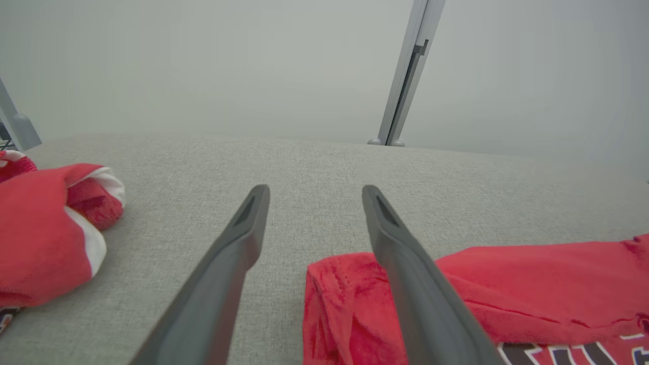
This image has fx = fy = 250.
Depth estimate for the red cloth @ column 533, row 284, please.
(A) 18.4 cm
(B) 8.9 cm
(C) 4.3 cm
A
What's the depth of the surface at column 257, row 334 in this frame?
(A) 7.3 cm
(B) 3.5 cm
(C) 15.2 cm
C
Checking: how far is the red cloth @ column 533, row 284 from the surface at column 265, row 199?
(A) 10.2 cm
(B) 6.9 cm
(C) 21.7 cm
(D) 14.8 cm
C
